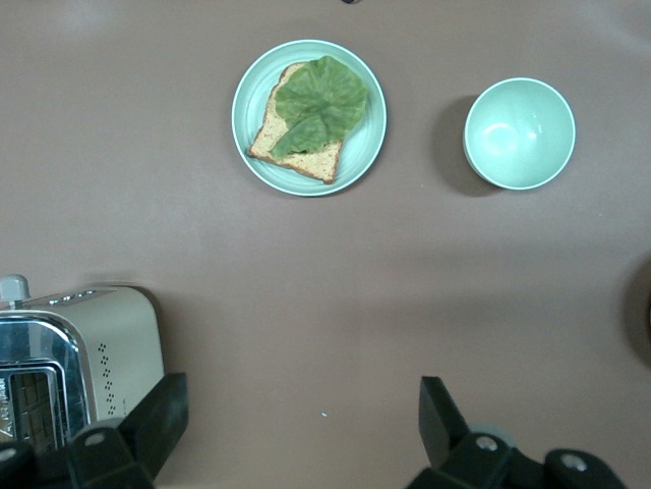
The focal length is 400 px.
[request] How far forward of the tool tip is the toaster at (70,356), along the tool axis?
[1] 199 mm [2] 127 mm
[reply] 1
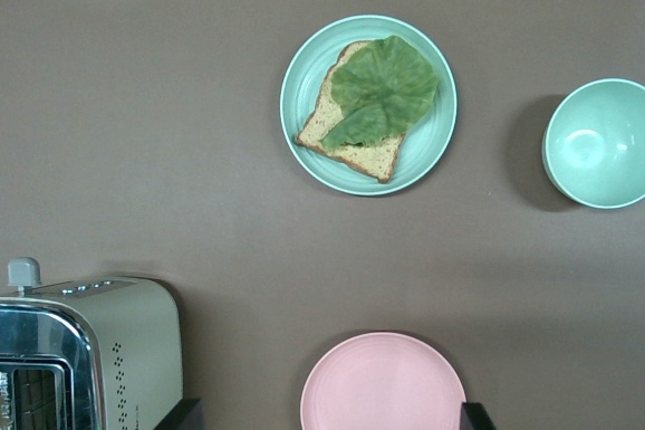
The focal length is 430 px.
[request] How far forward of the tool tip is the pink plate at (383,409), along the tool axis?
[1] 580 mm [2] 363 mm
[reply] 2
